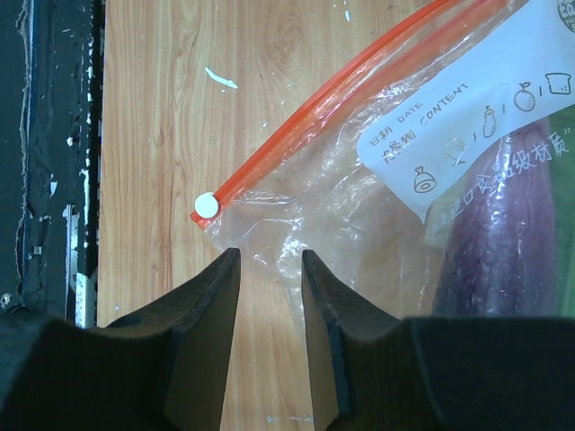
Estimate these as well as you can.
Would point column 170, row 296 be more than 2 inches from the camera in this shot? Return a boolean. True
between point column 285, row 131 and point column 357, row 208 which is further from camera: Point column 357, row 208.
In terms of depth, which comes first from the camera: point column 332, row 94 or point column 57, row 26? Point column 332, row 94.
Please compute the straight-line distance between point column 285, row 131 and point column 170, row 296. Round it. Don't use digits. Five inches.
